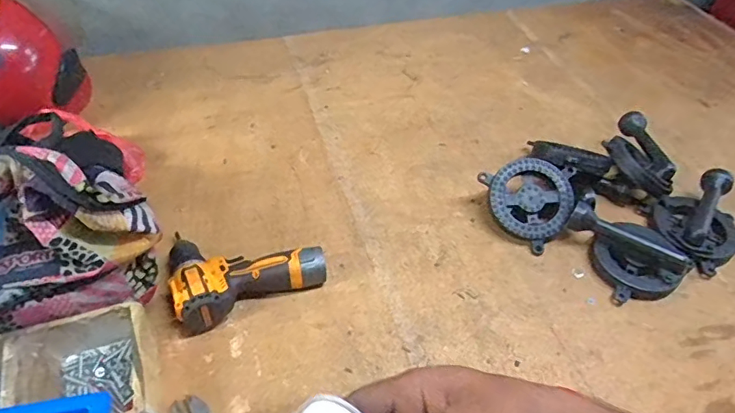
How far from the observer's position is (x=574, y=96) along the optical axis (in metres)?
1.097

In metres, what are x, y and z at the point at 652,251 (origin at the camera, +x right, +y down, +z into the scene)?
(0.434, 0.069, 0.739)

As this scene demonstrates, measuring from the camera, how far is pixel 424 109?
102.9 centimetres

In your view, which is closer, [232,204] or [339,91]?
[232,204]

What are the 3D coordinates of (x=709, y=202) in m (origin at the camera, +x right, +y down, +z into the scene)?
(0.591, -0.007, 0.839)

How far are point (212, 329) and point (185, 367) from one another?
0.059 metres

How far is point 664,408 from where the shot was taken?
62.4 centimetres

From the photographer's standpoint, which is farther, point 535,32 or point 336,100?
point 535,32

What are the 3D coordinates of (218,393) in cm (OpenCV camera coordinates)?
(-18.5, 23.2, 61.2)

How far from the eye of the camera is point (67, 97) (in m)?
0.910

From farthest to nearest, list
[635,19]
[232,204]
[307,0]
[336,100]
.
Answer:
[635,19]
[307,0]
[336,100]
[232,204]

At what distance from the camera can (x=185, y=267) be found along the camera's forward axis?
673 mm

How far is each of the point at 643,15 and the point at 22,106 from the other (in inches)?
60.50

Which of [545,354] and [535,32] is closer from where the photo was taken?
[545,354]

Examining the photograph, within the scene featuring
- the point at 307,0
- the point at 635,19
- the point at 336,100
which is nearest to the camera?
the point at 336,100

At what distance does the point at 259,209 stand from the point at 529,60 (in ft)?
2.595

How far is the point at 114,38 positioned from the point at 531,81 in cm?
93.2

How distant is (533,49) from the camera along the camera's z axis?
1246mm

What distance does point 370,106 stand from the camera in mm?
1027

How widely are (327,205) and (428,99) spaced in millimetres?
376

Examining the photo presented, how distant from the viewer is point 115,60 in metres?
1.075

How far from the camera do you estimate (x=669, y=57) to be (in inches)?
49.34

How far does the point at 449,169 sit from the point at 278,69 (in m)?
0.464
